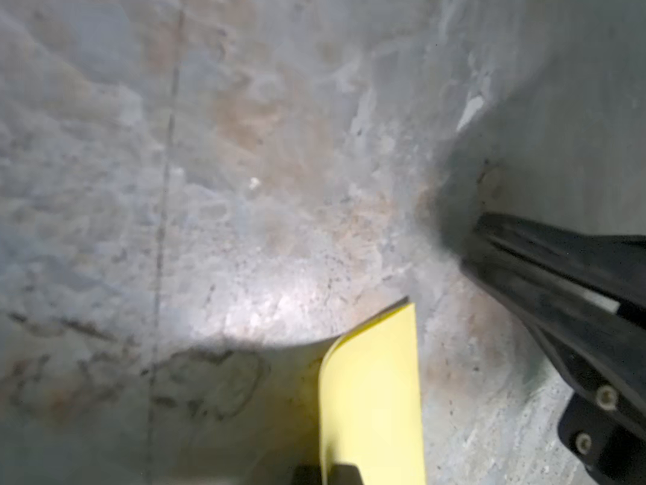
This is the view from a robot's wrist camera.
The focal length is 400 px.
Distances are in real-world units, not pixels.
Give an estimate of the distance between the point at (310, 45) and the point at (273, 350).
2.2 in.

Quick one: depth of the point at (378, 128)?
3.5 in.

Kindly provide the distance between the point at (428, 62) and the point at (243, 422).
3.3 in.

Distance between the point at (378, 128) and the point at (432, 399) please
3.1 in.

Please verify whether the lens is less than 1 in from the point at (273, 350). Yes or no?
No.

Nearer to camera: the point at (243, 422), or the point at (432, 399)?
The point at (243, 422).

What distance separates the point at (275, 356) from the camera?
3.3 in.

